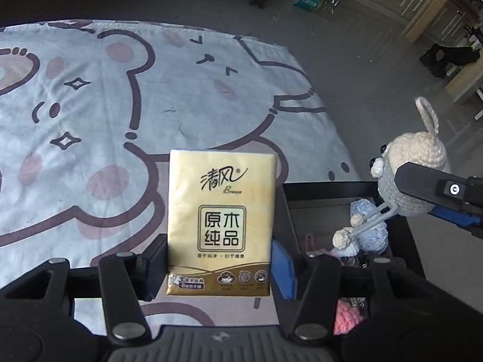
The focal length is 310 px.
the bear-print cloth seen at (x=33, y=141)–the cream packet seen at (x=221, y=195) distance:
284 millimeters
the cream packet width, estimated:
49 millimeters
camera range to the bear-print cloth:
315 millimeters
